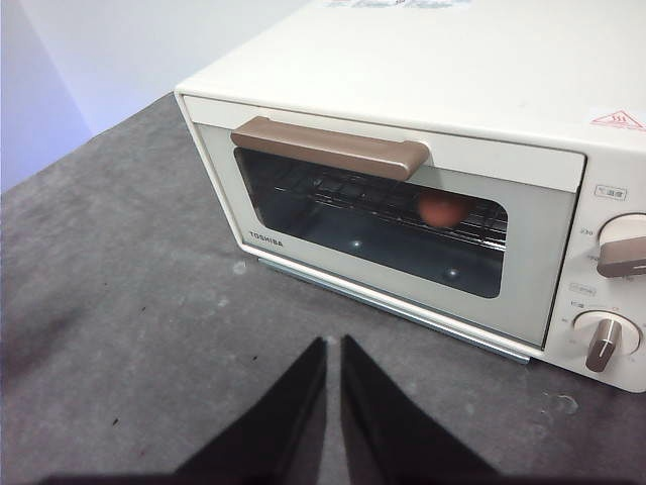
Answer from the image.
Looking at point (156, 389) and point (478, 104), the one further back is point (156, 389).
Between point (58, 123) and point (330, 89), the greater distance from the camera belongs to point (58, 123).
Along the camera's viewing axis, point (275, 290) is 45.6 centimeters out.
